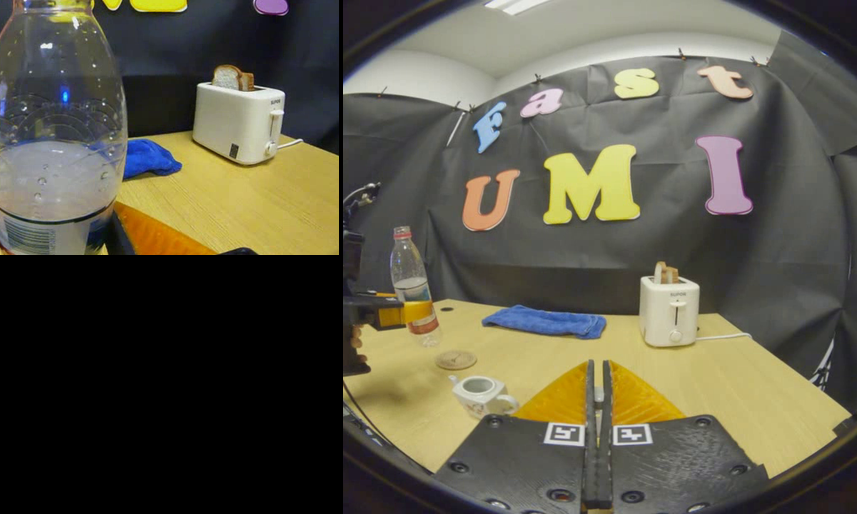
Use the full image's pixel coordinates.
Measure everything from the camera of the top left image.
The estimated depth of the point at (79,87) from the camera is 0.082 m.
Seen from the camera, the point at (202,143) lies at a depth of 0.591 m.
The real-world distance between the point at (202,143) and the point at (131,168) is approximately 0.212 m.
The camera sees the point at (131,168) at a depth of 0.430 m.
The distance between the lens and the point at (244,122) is 0.484 m.
